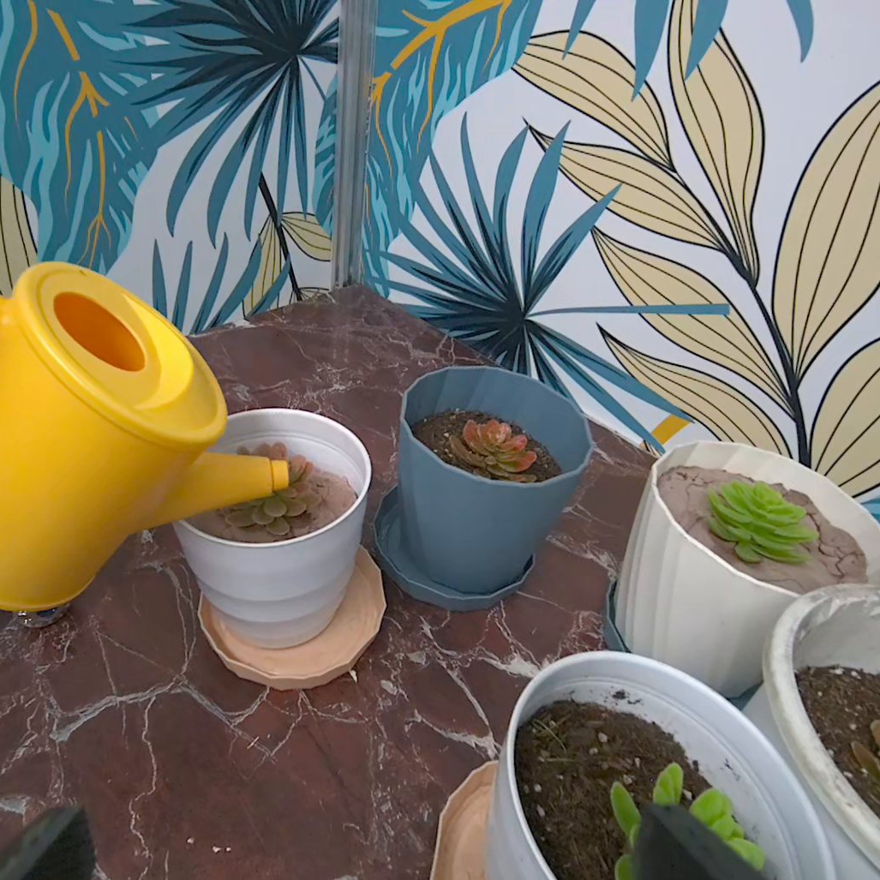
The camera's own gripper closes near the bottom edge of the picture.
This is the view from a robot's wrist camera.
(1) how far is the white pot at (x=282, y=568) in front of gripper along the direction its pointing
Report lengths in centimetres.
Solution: 21.5 cm
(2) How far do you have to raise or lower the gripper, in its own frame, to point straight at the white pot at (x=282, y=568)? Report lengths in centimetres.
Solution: down: 8.8 cm
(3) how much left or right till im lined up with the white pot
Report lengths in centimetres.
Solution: left: 4.7 cm
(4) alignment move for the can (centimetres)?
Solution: left: 11.9 cm; up: 1.0 cm
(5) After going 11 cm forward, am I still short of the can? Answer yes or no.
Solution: yes
